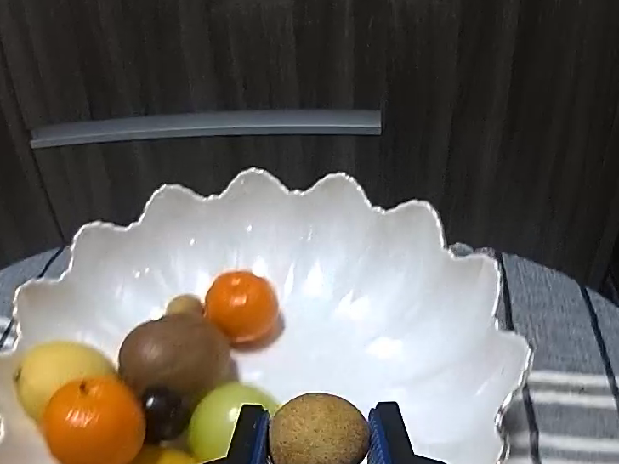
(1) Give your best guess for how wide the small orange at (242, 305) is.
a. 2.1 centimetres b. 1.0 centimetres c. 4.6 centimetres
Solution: c
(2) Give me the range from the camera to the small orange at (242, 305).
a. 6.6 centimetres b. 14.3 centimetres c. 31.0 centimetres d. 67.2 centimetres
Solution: c
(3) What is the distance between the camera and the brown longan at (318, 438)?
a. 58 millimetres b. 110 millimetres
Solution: b
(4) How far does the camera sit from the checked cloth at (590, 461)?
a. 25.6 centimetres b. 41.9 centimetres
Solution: a
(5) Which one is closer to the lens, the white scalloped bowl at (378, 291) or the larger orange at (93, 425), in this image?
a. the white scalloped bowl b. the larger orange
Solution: b
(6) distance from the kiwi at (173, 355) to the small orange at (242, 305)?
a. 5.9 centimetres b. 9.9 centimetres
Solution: a
